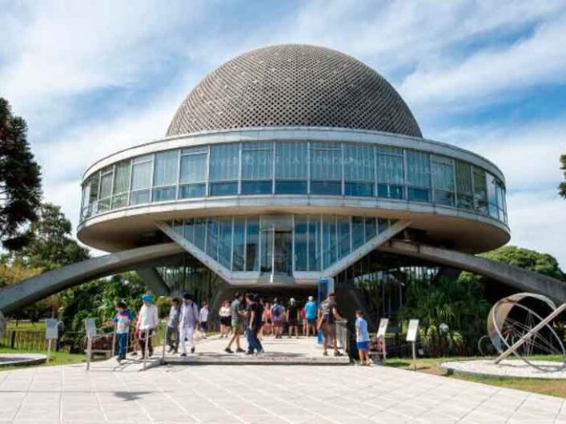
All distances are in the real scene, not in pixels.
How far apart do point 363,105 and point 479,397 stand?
1945cm

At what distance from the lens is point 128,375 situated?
353 inches

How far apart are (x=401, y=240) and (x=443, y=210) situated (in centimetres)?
296

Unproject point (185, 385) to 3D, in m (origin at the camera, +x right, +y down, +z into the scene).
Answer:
(-1.42, 2.53, 7.95)

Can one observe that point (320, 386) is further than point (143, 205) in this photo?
No

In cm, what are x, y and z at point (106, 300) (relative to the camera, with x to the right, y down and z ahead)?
(-611, 306, 1891)

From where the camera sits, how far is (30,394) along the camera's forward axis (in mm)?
6915

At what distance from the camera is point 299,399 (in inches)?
268

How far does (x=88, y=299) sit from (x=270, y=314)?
23.9 ft

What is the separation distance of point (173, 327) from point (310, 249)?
9327 millimetres

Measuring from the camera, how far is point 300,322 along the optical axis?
68.3 feet

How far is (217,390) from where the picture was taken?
7.45 metres

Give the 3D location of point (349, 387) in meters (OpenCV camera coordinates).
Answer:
(0.98, 2.58, 7.96)

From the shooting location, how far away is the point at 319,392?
7440 millimetres

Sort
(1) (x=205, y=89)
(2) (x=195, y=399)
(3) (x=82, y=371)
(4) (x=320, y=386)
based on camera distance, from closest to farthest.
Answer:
(2) (x=195, y=399) → (4) (x=320, y=386) → (3) (x=82, y=371) → (1) (x=205, y=89)

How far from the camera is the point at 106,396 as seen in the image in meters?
6.82

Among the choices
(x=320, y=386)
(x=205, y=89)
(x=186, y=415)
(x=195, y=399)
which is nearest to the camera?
(x=186, y=415)

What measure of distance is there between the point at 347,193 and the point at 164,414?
15456 mm

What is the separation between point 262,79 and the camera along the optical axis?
2554 centimetres

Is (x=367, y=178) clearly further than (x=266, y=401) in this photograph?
Yes

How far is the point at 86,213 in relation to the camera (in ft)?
82.3

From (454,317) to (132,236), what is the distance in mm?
16612

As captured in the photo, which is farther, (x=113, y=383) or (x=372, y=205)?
(x=372, y=205)
